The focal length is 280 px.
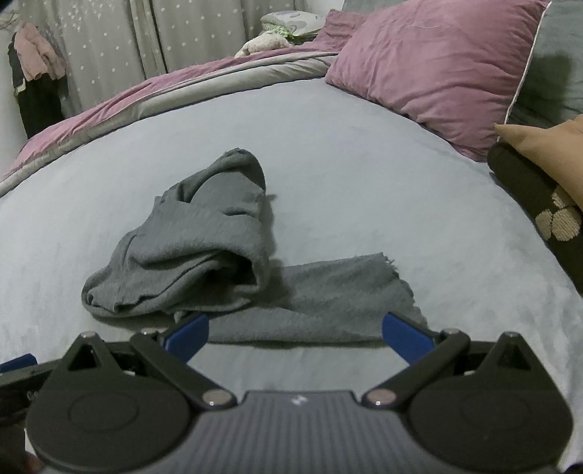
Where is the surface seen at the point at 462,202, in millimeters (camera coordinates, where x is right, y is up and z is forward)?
(224, 48, 313)

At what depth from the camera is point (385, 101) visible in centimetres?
55.1

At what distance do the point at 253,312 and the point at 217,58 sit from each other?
2.364 m

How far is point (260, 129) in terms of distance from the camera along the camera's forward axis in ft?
1.825

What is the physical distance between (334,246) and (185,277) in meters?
0.153

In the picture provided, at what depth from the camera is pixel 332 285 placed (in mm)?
248

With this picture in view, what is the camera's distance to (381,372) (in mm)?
184

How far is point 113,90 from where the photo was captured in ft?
5.784

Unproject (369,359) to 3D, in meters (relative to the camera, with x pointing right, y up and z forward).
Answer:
(0.060, -0.094, 0.193)

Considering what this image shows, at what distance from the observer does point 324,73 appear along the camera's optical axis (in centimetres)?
88.9

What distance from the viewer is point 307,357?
0.201 meters

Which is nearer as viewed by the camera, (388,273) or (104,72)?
(388,273)

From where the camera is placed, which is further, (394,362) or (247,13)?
(247,13)

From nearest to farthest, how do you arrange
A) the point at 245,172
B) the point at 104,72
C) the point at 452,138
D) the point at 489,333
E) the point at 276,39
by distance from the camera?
the point at 489,333 → the point at 245,172 → the point at 452,138 → the point at 276,39 → the point at 104,72

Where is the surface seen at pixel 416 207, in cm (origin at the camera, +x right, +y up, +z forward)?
(15.5, 3.8, 31.7)

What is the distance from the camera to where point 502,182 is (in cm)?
32.2

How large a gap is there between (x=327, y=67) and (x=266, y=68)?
222 mm

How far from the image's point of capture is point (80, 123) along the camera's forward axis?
81.4cm

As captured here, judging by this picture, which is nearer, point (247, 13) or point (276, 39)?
point (276, 39)

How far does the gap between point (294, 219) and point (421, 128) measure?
1.141 feet

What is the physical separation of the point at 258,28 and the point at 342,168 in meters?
2.252

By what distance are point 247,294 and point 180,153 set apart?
1.398ft

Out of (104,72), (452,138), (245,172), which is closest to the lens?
(245,172)
